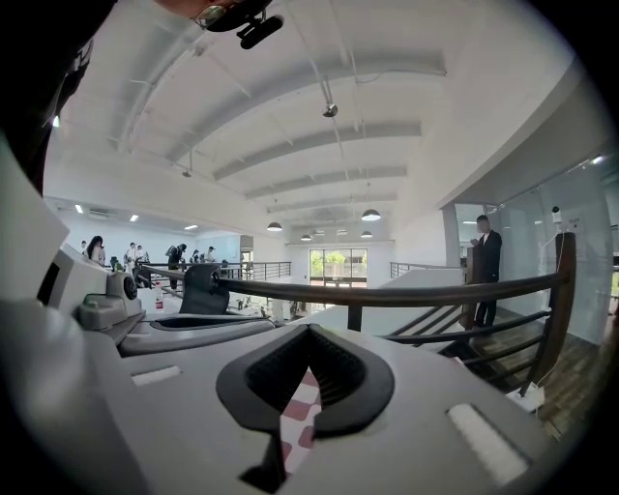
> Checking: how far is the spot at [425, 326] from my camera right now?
Approx. 1.60 m
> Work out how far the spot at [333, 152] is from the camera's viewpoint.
Approx. 3.06 m
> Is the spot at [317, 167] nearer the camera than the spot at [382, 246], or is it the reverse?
The spot at [317, 167]
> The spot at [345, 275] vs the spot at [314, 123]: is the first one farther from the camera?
Yes
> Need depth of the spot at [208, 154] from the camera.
Approx. 2.75 m
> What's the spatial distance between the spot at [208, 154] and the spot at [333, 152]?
Approx. 3.02 m
